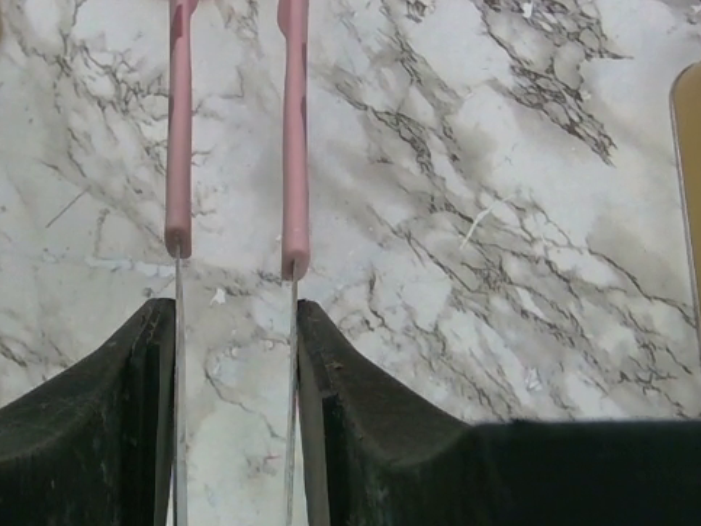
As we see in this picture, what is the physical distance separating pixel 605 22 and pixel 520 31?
44mm

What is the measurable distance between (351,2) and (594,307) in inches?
7.95

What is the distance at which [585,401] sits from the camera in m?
0.328

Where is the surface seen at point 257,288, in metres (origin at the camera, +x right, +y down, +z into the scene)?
(-0.049, 0.013, 0.324)

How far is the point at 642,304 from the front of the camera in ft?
1.095

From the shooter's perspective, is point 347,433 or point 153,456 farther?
point 153,456

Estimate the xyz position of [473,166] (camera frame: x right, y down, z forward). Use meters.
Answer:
(0.062, -0.050, 0.336)

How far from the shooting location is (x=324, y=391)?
0.092 m

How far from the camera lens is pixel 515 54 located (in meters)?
0.343

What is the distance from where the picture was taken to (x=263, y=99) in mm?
334

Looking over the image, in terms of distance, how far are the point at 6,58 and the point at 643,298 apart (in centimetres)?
36.2

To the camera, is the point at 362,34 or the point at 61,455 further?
the point at 362,34

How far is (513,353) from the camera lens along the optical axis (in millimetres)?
328

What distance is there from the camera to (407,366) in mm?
325

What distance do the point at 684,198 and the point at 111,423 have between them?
33.0 cm

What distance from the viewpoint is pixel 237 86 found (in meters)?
0.333

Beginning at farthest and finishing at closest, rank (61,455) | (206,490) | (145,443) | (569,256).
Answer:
(569,256), (206,490), (145,443), (61,455)

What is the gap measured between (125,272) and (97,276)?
15mm

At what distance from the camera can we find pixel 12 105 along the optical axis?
1.070 feet

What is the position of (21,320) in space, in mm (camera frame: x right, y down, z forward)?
(-175, 31, 316)

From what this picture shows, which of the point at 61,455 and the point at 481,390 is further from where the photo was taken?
the point at 481,390

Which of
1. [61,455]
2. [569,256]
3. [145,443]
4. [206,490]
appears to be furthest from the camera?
[569,256]

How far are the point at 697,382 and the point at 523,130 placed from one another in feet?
0.485
